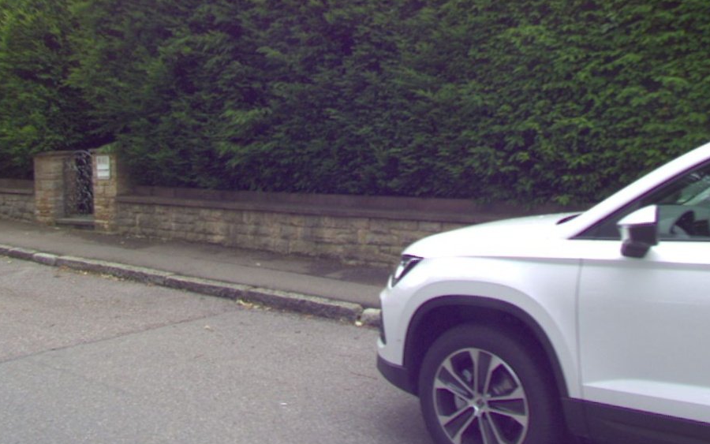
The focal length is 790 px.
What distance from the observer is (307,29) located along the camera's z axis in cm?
867

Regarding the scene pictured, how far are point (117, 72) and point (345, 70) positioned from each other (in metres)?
4.61

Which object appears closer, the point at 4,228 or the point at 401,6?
the point at 401,6

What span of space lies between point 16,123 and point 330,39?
269 inches

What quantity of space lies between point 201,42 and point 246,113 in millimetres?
1296

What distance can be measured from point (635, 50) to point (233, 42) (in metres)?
4.93

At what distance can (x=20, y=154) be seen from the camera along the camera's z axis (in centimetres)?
1280

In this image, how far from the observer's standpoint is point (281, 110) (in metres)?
9.07

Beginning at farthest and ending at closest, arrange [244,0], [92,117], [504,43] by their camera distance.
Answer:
[92,117] → [244,0] → [504,43]

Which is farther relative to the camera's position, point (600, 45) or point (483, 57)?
point (483, 57)

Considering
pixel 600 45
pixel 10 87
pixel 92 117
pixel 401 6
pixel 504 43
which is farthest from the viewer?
pixel 92 117

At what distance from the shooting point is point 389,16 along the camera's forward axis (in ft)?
25.9

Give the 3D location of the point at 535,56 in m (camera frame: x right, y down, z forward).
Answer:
(1.60, -1.43, 6.91)

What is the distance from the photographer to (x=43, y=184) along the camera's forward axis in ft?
41.4

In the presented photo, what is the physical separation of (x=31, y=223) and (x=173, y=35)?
4.26 metres

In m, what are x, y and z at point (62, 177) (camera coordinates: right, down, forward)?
(-4.70, -0.71, 12.57)

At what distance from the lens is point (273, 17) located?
355 inches

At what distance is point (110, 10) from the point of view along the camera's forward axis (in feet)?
36.3

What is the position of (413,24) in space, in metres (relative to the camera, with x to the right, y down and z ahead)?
(0.59, -1.91, 7.70)

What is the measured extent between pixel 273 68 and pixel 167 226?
109 inches

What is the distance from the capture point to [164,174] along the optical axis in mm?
10522

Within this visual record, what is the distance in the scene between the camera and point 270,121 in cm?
930

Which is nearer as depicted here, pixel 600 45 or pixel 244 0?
pixel 600 45
